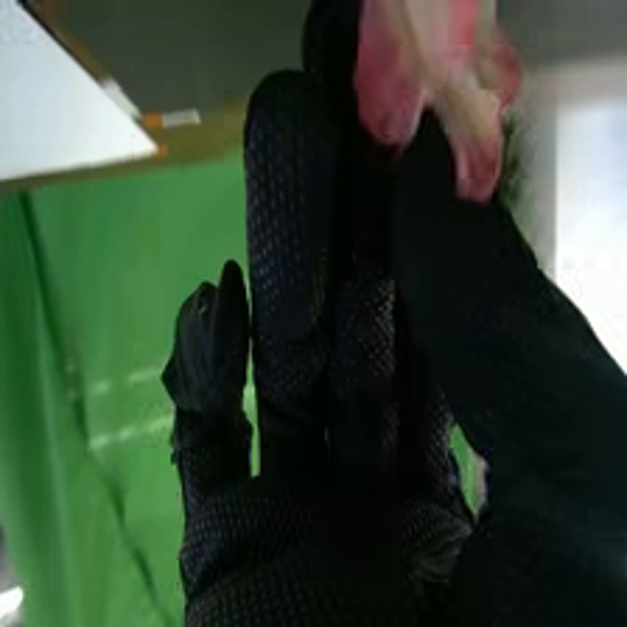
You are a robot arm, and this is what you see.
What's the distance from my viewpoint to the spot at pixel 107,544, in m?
1.17 m.
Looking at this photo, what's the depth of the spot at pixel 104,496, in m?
1.15 m.
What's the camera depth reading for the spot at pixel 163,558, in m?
1.24 m.
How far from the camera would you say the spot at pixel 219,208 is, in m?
1.18 m.
